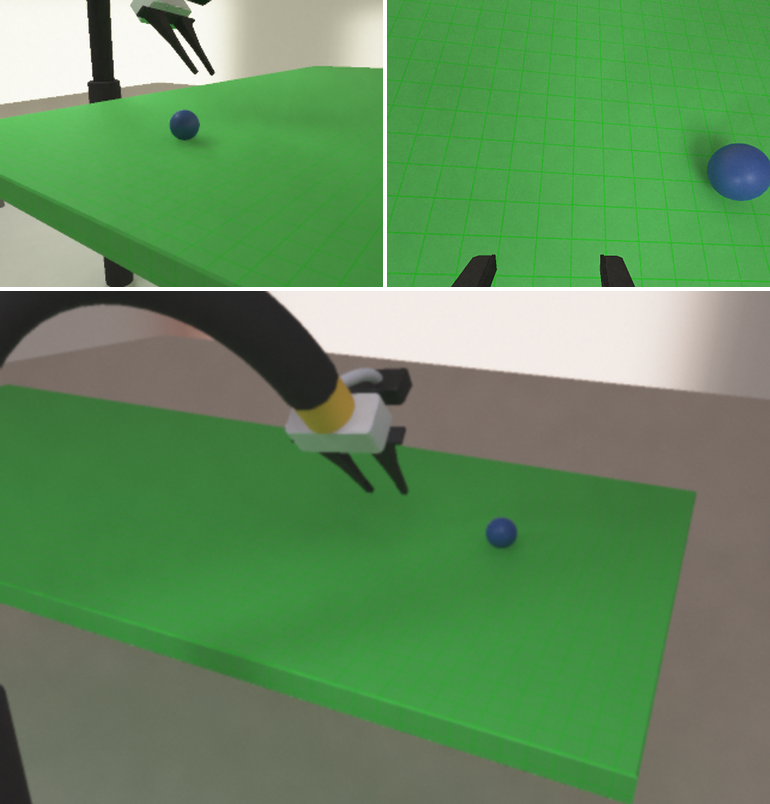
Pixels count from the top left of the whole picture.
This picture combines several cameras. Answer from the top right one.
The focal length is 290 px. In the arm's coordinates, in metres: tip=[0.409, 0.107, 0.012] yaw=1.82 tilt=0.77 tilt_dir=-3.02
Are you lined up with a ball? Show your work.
Ball: at (739, 172)
Spot straight below the gripper: (543, 272)
Gap right in the image ≈ 0.119 m
Gap up in the image ≈ 0.057 m
Image right, in the arm's axes = (cos(yaw), sin(yaw)) = (cos(1.82), sin(1.82)) = (-0.247, 0.969)
Image up, in the arm's axes = (-sin(yaw), cos(yaw)) = (-0.969, -0.247)
Move = gap right × image right + gap up × image up = 0.119 × (-0.247, 0.969) + 0.057 × (-0.969, -0.247) = (-0.085, 0.101) m
Target = tip + move = (0.409, 0.107) + (-0.085, 0.101) = (0.324, 0.208) m
Distance to move = √((-0.085)² + 0.101²) = 0.132 m
Lined up (within 0.02 m)? 0.132 ≥ 0.02, so no
